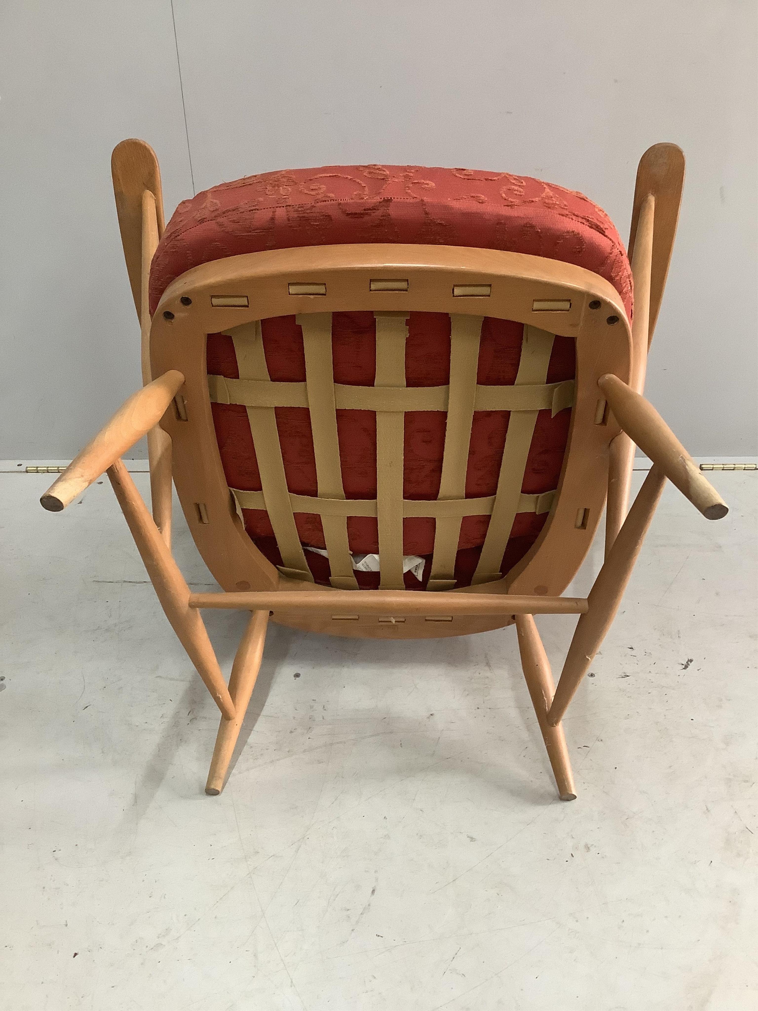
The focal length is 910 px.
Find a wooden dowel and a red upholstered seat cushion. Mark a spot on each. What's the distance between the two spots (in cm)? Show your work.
Wooden dowel: at (395, 602), depth ≈ 109.8 cm
Red upholstered seat cushion: at (426, 347), depth ≈ 93.5 cm
Offset across the image ≈ 28.1 cm
Depth offset = 109.8 - 93.5 = 16.3 cm
Total distance = √(offset across the image² + depth offset²) = √(28.1² + 16.3²) = 32.5 cm
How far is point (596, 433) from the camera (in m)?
0.979
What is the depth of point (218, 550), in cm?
115.8
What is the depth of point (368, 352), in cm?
94.1
